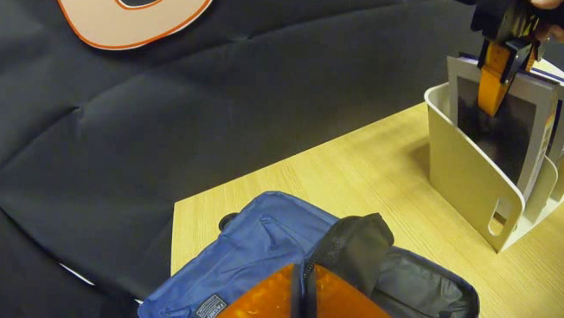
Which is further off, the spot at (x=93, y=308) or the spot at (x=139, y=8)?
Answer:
spot at (x=93, y=308)
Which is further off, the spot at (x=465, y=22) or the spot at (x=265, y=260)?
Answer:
spot at (x=465, y=22)
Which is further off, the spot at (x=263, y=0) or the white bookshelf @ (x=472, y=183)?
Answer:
spot at (x=263, y=0)
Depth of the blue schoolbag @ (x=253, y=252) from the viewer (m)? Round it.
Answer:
0.35
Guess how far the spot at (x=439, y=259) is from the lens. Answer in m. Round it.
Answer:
0.34
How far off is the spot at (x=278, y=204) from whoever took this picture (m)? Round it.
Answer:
0.39
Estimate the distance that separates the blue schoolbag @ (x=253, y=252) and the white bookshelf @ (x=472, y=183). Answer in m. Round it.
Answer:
0.33
